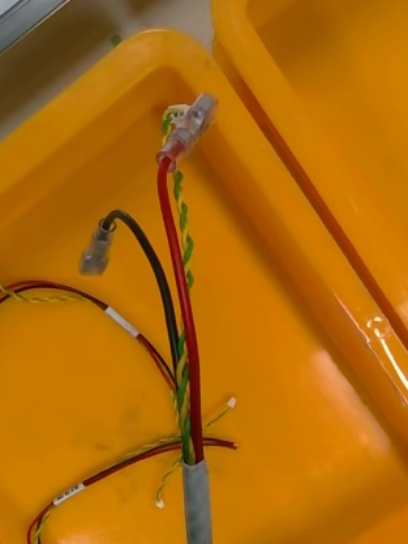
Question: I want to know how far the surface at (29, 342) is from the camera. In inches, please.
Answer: 11.9 inches

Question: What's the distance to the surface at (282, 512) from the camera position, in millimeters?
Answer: 333 millimeters

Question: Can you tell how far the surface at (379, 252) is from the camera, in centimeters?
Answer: 24.5 centimeters

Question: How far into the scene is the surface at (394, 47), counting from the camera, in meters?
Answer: 0.293 meters

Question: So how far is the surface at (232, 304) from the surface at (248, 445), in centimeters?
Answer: 9.4 centimeters

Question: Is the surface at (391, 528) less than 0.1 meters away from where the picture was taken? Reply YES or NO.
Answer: NO

